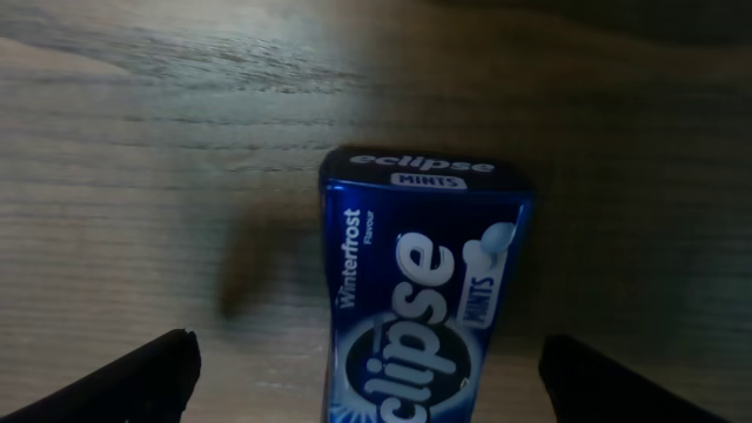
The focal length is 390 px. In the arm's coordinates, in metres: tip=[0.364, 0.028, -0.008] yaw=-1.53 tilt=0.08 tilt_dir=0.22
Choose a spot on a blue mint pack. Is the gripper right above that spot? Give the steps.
Blue mint pack: pixel (418, 282)
Where the gripper would land: (375, 333)
Error right in the picture ≈ 0.008 m
Error up in the picture ≈ 0.026 m
Picture right, in the arm's axes = (cos(yaw), sin(yaw)) = (cos(-1.53), sin(-1.53)) = (0.041, -0.999)
Picture up, in the arm's axes = (-sin(yaw), cos(yaw)) = (0.999, 0.041)
Move = error right · picture right + error up · picture up = 0.008 · (0.041, -0.999) + 0.026 · (0.999, 0.041) = (0.026, -0.007) m
Goal = tip + move = (0.364, 0.028) + (0.026, -0.007) = (0.390, 0.021) m
Distance to move = √(0.026² + (-0.007)²) = 0.027 m
Lined up (within 0.02 m)? 0.027 ≥ 0.02, so no
